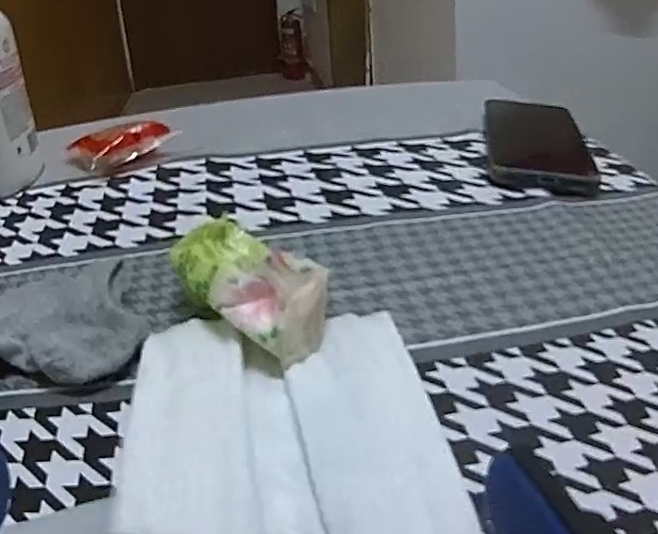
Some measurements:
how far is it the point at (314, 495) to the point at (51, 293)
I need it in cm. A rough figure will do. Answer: Approx. 17 cm.
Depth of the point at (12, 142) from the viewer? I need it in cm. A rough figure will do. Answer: Approx. 38 cm.
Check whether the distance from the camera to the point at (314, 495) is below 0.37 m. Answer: Yes.
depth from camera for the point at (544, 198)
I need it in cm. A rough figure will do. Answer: Approx. 34 cm.
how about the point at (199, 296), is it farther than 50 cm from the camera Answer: No.
